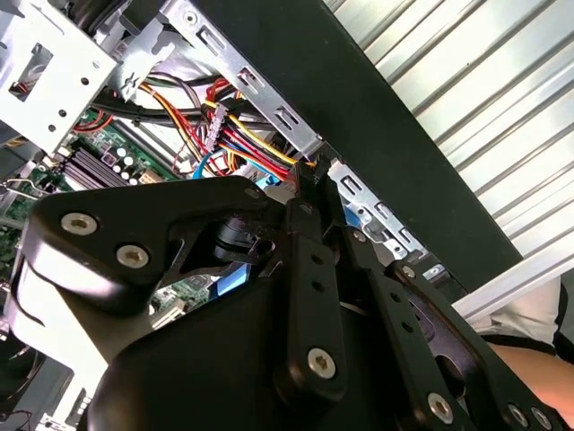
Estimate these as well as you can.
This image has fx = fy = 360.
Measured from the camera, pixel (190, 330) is 7 centimetres away.
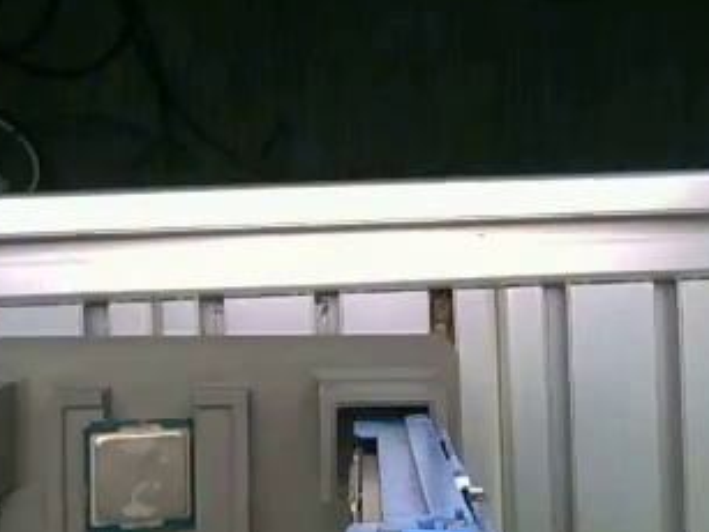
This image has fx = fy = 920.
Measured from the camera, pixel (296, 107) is 116 centimetres away.
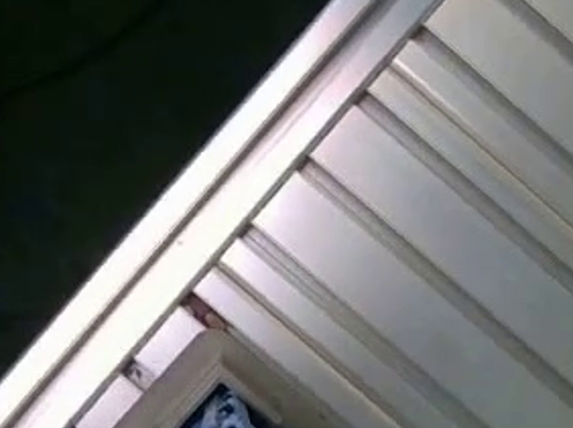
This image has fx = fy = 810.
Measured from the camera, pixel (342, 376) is 36 centimetres away.
